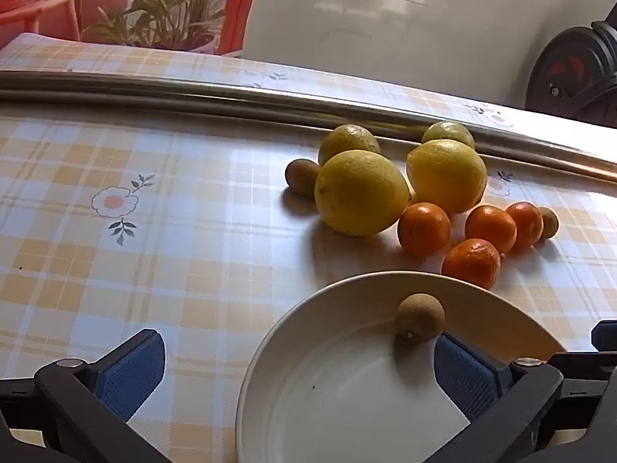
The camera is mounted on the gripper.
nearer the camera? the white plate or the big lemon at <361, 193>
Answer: the white plate
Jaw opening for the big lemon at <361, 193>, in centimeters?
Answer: around 6 centimeters
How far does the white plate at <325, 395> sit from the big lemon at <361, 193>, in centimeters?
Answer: around 13 centimeters
